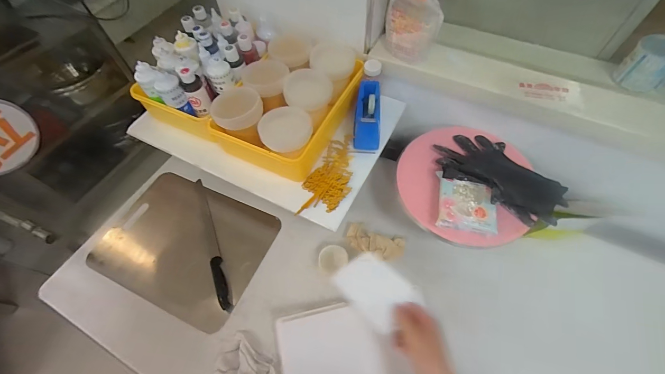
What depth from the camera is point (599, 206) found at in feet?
2.377

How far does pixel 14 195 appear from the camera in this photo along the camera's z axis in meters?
1.319

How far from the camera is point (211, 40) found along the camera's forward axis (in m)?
0.707

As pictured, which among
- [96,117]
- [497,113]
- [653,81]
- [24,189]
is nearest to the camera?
[653,81]

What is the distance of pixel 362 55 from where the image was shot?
0.700m

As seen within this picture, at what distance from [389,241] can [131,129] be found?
697 mm

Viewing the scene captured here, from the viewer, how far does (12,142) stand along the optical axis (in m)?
0.587

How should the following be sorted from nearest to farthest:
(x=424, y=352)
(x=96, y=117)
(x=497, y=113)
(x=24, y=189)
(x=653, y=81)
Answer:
1. (x=424, y=352)
2. (x=653, y=81)
3. (x=497, y=113)
4. (x=24, y=189)
5. (x=96, y=117)

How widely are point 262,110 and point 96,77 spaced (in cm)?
127.7

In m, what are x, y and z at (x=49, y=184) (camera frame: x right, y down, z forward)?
(-1.379, -0.012, 1.483)

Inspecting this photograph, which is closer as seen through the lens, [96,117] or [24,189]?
[24,189]

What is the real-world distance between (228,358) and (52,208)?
149.6 cm

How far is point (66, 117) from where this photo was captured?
56.14 inches

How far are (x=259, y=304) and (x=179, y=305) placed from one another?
179 millimetres

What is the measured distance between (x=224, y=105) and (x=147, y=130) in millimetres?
252

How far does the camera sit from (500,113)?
0.781 meters

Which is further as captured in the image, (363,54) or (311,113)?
(363,54)

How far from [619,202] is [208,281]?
1.096 m

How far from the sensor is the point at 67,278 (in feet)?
2.319

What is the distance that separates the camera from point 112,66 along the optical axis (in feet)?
4.687

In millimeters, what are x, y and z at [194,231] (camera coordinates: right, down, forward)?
(-350, 112, 774)

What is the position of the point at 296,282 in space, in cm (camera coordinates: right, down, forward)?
(-8.1, 21.5, 68.4)

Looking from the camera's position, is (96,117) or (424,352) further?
(96,117)
